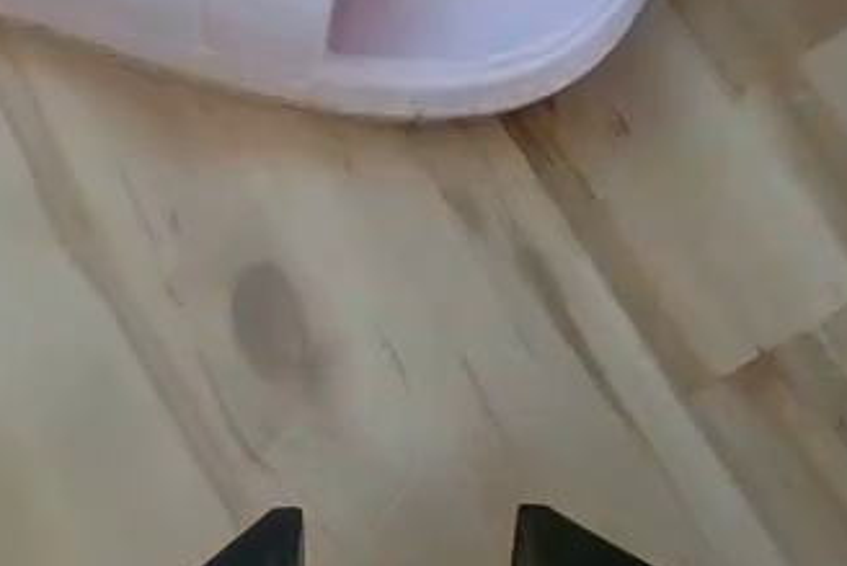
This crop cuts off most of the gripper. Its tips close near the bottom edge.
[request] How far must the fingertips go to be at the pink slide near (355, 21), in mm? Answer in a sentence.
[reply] The straight-line distance between the gripper tips and the pink slide near (355, 21) is 144 millimeters.
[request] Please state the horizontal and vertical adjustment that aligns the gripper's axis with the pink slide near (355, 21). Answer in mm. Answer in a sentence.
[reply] To center the pink slide near (355, 21) on the tool axis, the gripper moves 7 millimeters left and 70 millimeters up.
